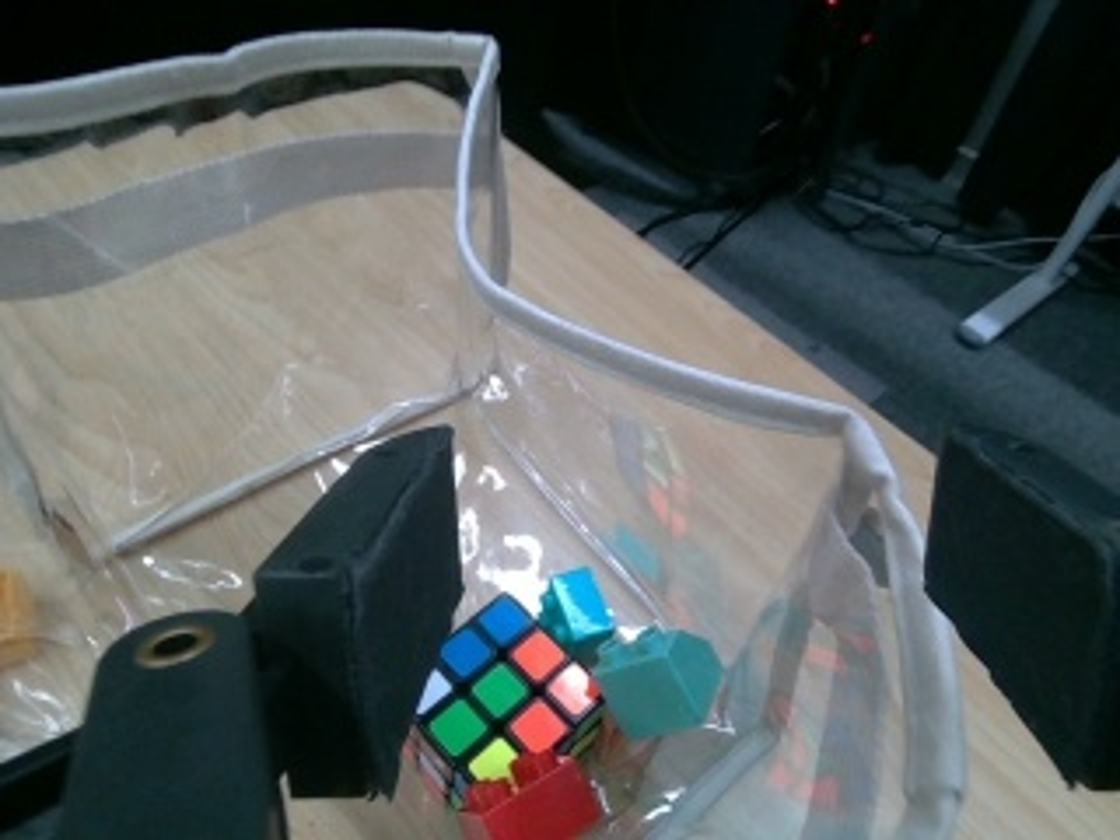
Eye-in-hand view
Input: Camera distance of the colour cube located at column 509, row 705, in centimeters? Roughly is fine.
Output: I'd say 26 cm.
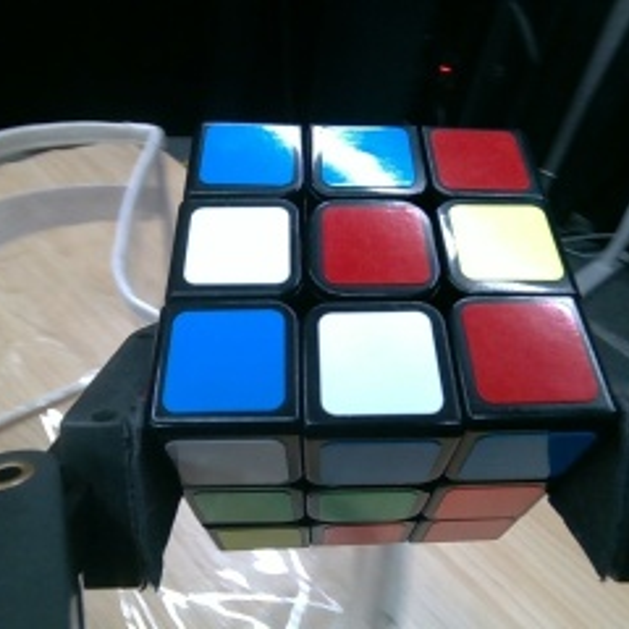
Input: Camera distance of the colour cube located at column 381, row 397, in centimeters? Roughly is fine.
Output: I'd say 7 cm.
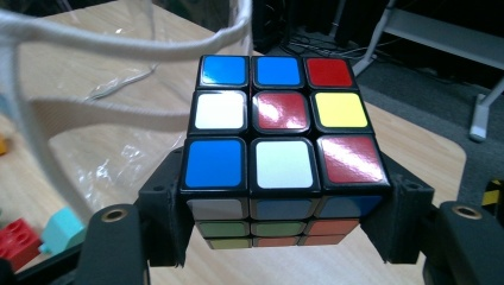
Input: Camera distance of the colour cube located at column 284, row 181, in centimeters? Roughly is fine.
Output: I'd say 7 cm.
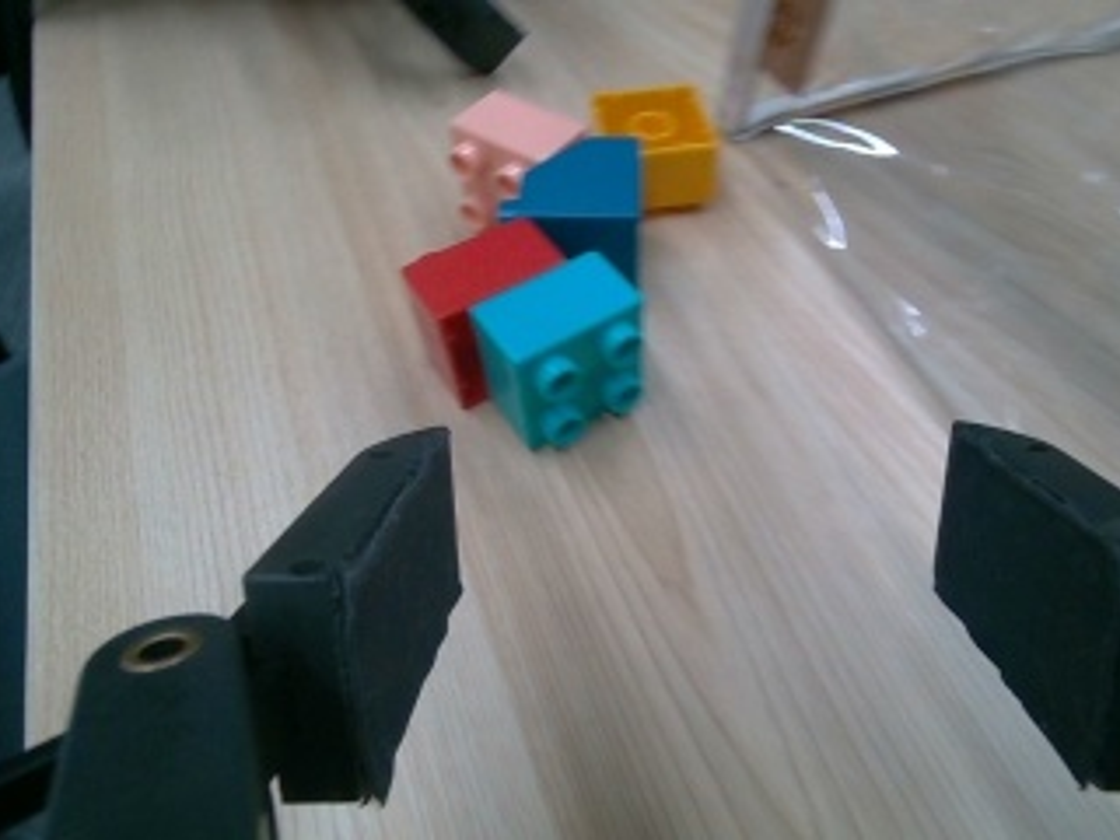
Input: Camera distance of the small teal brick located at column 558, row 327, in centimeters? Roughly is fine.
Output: I'd say 16 cm.
